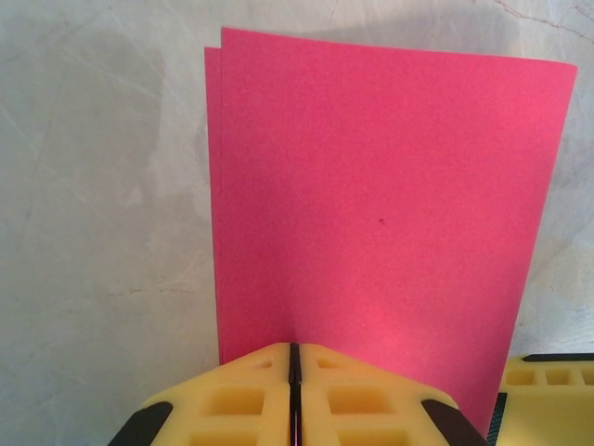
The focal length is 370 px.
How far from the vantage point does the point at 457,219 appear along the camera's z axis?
0.329 ft

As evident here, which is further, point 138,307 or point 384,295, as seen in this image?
point 384,295

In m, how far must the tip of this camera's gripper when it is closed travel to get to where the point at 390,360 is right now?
0.03

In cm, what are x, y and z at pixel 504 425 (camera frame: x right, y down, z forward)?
(7.7, 7.3, 13.1)

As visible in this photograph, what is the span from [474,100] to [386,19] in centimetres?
3.1

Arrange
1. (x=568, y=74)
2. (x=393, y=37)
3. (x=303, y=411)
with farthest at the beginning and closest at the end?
(x=568, y=74), (x=393, y=37), (x=303, y=411)

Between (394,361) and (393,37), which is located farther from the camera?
(394,361)

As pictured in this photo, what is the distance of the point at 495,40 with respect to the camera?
0.10m

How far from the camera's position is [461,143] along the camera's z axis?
0.09 meters

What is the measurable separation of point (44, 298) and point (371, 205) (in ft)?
0.23

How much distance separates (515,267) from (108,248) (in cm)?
11.7

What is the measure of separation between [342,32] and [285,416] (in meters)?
0.07

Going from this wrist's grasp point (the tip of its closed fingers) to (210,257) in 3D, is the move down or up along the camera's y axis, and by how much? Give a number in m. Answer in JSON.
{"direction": "up", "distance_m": 0.028}

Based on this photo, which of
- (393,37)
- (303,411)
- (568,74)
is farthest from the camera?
(568,74)

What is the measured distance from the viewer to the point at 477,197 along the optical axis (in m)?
0.10

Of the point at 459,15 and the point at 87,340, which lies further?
the point at 459,15

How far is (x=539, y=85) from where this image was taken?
0.333 feet

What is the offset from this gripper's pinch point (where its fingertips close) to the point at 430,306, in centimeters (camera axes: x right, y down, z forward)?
(4.0, -1.1, 1.3)

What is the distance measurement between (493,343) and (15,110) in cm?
14.1

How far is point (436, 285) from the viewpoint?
0.344 feet

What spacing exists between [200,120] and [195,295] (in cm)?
3.5

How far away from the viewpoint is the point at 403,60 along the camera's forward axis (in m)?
0.08

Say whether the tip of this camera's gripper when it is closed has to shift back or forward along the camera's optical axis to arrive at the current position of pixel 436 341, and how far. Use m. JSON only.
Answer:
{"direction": "forward", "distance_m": 0.019}

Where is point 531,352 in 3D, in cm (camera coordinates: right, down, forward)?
(11.2, 6.0, 16.9)

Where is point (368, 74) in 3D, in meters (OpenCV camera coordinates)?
(0.017, -0.032, 0.079)

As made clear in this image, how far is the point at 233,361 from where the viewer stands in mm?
78

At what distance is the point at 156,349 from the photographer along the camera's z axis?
0.247 ft
